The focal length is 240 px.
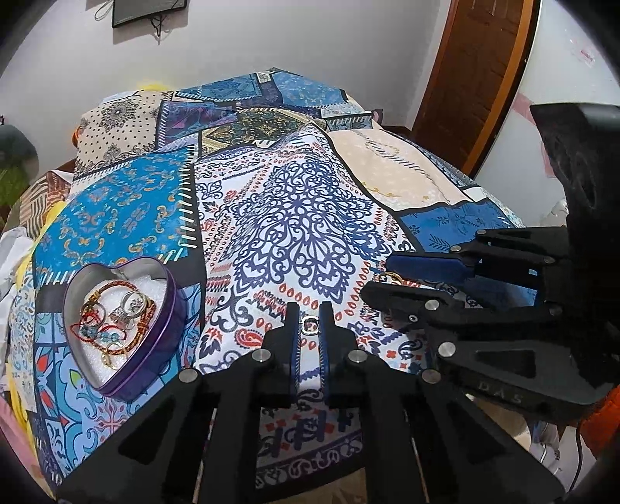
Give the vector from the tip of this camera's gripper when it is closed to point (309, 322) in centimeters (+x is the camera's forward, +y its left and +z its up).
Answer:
(-0.8, 0.1, -0.4)

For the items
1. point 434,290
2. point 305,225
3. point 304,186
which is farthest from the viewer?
point 304,186

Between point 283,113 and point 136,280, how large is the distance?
0.425 m

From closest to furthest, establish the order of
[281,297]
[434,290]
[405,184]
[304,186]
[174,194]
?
1. [434,290]
2. [281,297]
3. [304,186]
4. [174,194]
5. [405,184]

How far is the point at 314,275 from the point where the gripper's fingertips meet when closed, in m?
0.022

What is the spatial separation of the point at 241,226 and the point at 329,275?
0.279 ft

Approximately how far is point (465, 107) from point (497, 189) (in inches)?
35.12

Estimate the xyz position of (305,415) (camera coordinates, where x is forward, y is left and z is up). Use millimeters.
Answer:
(85, 3, -72)

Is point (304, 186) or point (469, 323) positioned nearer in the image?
point (469, 323)

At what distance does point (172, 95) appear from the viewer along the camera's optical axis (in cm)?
45.4

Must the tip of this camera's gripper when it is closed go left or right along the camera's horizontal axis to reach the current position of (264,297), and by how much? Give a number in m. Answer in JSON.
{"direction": "left", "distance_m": 0.025}

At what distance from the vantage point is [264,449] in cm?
7.2

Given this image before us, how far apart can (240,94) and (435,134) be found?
1.743 meters

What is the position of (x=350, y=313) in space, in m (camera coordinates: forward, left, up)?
(0.127, -0.022, -0.035)

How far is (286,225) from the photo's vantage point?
0.510 ft

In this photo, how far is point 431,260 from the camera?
13.2cm

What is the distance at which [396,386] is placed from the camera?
0.208ft

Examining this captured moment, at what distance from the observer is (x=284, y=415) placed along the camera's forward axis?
85 millimetres

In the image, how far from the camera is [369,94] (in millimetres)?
1544

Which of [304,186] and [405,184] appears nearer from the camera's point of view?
[304,186]

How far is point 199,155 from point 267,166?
166mm

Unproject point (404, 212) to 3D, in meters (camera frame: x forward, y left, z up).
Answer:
(0.191, -0.080, 0.032)

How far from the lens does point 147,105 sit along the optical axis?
1.259ft

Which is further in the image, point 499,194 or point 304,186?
point 499,194

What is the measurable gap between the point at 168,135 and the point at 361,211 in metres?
0.492

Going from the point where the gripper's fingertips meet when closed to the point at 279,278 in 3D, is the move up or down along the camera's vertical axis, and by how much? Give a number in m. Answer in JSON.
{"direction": "up", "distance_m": 0.019}

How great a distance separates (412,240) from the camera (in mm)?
169
